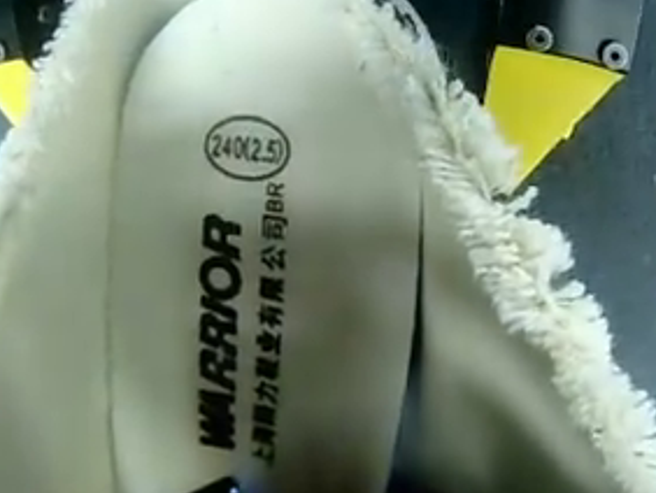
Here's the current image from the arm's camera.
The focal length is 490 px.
Give me the direct distance from the spot at pixel <629, 159> to the white insole at <252, 301>. Measure in centimeters. A rough figure will do. 8cm
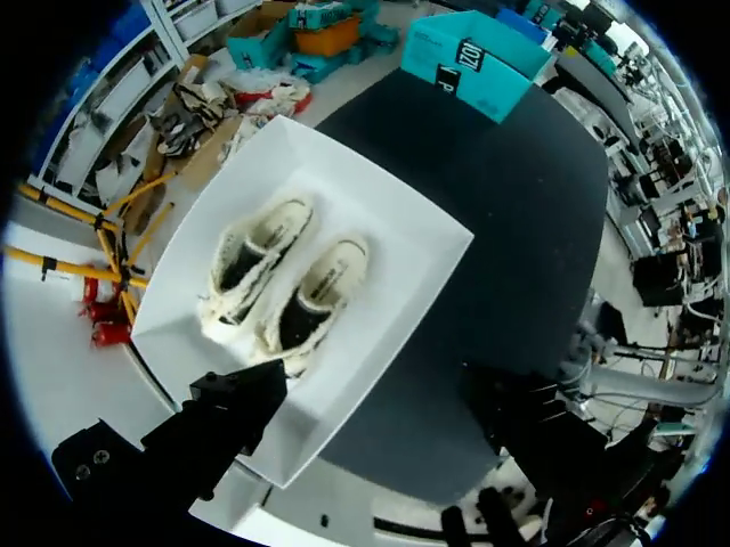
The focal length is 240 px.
Give me the direct distance from the shoes at <325, 291> to the spot at pixel <522, 230>. Measure in centimeters. A rough figure will do. 38cm
